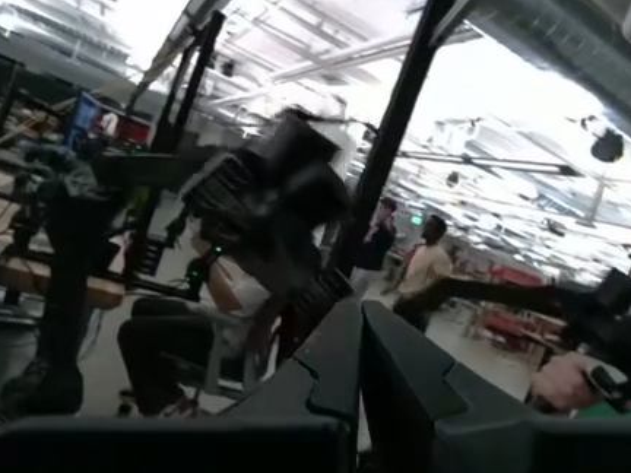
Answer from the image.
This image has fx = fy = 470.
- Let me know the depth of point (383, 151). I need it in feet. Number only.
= 2.4
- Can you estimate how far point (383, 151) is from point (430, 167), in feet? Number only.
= 14.7
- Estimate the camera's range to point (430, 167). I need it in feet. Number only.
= 16.5
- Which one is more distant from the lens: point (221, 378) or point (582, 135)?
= point (582, 135)
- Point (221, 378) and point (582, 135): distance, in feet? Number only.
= 12.6
